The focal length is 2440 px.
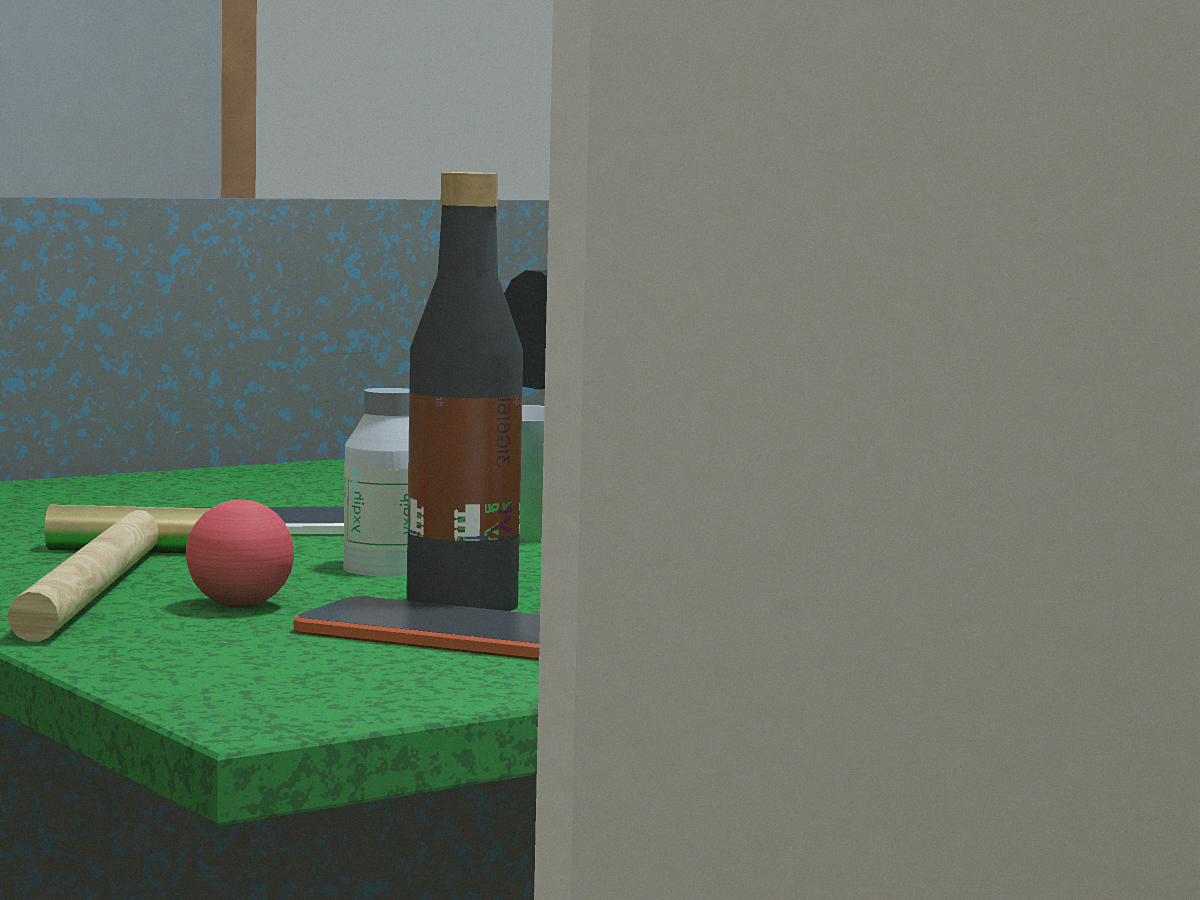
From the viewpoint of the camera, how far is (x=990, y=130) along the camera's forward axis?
84.2cm

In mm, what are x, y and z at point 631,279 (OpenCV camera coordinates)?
(10, -53, 758)

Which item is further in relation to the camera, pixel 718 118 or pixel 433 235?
pixel 433 235

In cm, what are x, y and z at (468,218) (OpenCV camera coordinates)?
(-6.9, -12.1, 127.4)

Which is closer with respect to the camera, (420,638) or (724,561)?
(724,561)

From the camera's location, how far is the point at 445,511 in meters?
1.279

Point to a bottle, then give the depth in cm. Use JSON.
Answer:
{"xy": [465, 416], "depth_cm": 127.2}

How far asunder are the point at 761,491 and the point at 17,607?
1.699 ft

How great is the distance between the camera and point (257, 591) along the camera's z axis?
127.4 centimetres

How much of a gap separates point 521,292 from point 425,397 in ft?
1.149

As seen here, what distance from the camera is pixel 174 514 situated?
56.90 inches

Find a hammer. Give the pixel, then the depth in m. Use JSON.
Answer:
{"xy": [95, 558], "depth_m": 1.295}

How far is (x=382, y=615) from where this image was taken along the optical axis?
1239 millimetres

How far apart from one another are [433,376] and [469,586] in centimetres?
11.2

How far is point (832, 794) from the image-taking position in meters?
0.834

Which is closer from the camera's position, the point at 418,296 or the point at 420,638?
the point at 420,638

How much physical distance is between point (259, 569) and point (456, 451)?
119 mm

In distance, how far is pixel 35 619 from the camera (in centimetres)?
118.9

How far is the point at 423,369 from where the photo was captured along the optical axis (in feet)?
4.192
